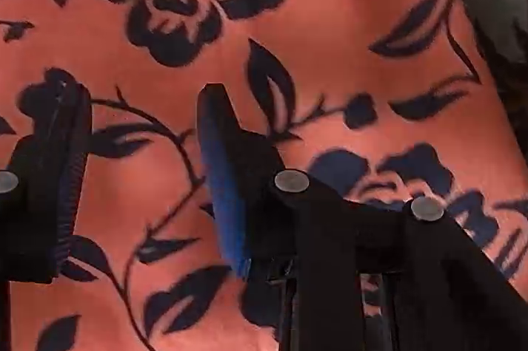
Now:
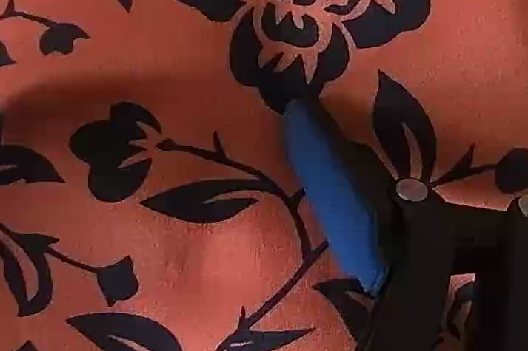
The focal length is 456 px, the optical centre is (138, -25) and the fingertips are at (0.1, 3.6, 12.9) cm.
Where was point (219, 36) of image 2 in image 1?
[120, 12]
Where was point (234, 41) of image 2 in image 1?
[131, 14]
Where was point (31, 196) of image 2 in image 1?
out of view
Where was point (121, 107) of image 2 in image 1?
[52, 72]
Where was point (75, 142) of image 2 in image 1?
[21, 102]
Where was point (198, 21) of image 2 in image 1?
[107, 6]
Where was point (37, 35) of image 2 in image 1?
[3, 32]
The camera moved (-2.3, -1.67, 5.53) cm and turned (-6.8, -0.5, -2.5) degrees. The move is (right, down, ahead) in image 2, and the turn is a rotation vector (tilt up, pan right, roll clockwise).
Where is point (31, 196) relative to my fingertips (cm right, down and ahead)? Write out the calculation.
Same point in image 1: out of view, so can't triangulate
Depth ~ 11.3 cm
Right of the camera ~ -3.0 cm
Down from the camera ~ 6.1 cm
Offset = (right, down, depth) - fingertips = (-3.0, 6.1, 11.3) - (0.1, 3.6, 12.9) = (-3.1, 2.5, -1.6) cm
Is that point where the fingertips would close? no
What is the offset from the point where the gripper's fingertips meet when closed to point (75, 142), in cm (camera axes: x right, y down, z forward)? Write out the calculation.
Same point in image 1: (21, 102)
Lens distortion: small
Without the rotation = (21, 102) rotated by (6.8, 0.5, 2.5) degrees = (24, 40)
Disparity in y = 40 - 142 = -102 px
Pixels from centre = 40 - (-25) = 65 px
Depth = (focal length * move down - pixels from centre * move ahead) / disparity = (456 * (-1.67) - 65 * 5.53) / (-102) = (-761.52 - 359.45) / (-102) = -1120.97 / (-102) = 11.0 cm
Right of the camera ~ -1.6 cm
Down from the camera ~ 4.3 cm
Offset = (right, down, depth) - fingertips = (-1.6, 4.3, 11.0) - (0.1, 3.6, 12.9) = (-1.7, 0.7, -1.9) cm
Is that point where the fingertips would close? yes
